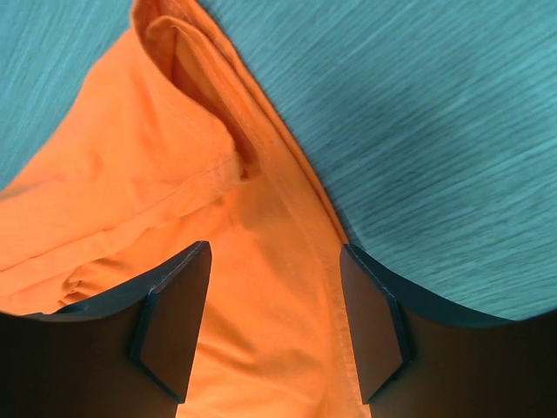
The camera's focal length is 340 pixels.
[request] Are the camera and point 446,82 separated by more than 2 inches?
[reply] Yes
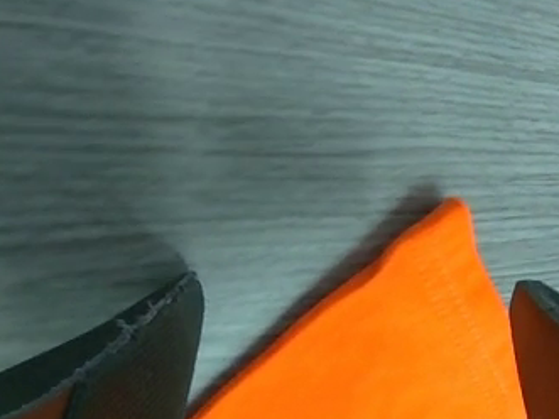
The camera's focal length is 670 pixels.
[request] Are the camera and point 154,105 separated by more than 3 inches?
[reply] Yes
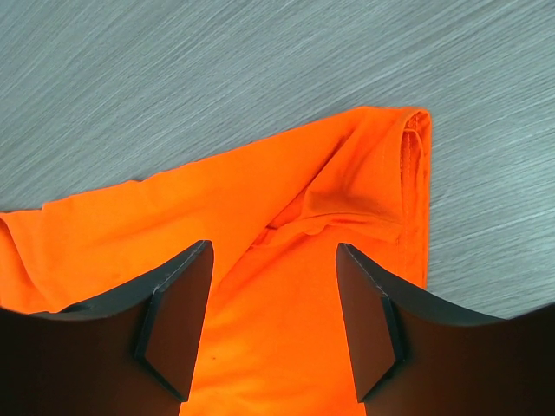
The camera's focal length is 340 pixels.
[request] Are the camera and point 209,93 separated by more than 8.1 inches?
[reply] Yes
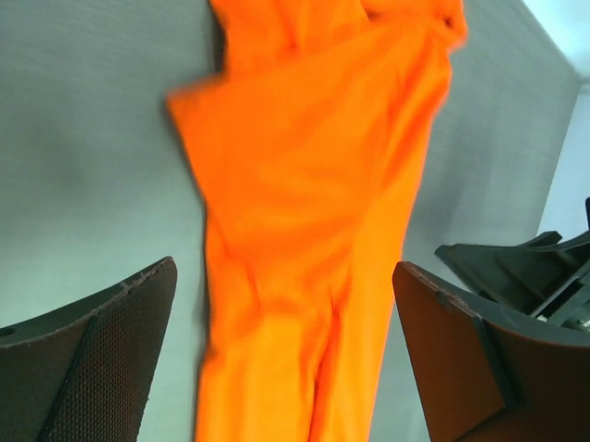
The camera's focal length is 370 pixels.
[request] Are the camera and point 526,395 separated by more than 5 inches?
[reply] No
